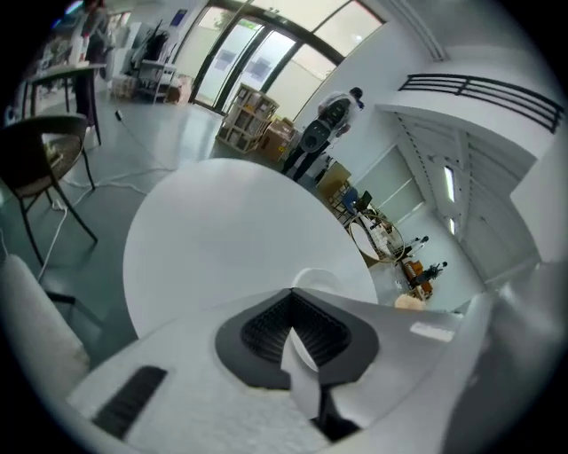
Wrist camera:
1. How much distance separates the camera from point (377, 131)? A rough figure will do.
2.87 meters
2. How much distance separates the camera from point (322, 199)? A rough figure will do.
3.14 meters
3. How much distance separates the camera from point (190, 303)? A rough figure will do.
0.10 meters
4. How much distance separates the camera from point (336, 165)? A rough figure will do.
3.24 meters
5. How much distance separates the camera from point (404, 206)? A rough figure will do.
4.67 meters
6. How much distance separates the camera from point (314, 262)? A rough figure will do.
0.25 meters
